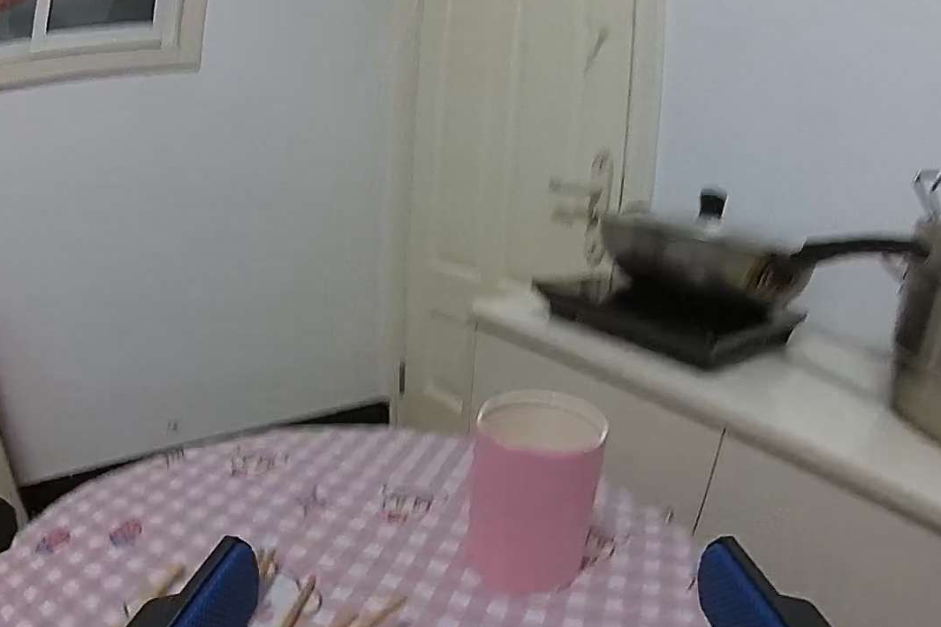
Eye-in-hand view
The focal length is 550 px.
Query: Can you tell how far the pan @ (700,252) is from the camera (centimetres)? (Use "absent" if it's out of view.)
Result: 57.6 cm
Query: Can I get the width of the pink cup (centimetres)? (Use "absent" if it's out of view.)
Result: 7.6 cm
